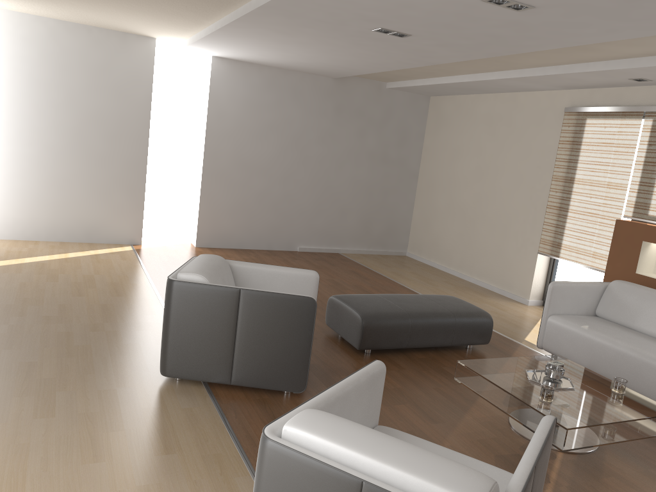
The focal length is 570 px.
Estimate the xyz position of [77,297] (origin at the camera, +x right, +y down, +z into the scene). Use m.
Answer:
(-2.17, 0.45, 4.92)

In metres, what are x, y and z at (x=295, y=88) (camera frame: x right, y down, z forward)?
(-0.45, -2.17, 7.83)

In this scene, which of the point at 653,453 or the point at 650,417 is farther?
the point at 653,453

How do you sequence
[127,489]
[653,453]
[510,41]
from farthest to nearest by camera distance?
[510,41], [653,453], [127,489]

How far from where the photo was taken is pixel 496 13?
3640 mm

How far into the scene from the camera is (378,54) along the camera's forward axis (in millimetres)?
5677

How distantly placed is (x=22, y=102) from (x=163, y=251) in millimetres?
2323

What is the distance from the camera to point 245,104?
759 cm

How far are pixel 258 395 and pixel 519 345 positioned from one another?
2.73 metres

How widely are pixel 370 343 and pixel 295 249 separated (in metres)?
4.14

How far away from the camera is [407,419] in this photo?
340cm

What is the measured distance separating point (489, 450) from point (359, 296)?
1.87 meters

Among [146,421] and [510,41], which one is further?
[510,41]

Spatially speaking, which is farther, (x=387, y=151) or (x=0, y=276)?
(x=387, y=151)

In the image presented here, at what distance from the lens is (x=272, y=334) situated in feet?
11.1

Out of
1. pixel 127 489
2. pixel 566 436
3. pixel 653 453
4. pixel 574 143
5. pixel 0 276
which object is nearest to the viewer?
pixel 127 489

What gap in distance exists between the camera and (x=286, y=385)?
3454 millimetres

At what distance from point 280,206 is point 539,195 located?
136 inches

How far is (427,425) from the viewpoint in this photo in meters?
3.36

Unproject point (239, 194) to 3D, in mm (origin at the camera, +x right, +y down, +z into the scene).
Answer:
(-1219, -708, 7804)

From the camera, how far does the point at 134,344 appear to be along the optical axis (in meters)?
4.02

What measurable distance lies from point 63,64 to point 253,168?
260 cm

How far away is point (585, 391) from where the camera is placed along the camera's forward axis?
3398 millimetres
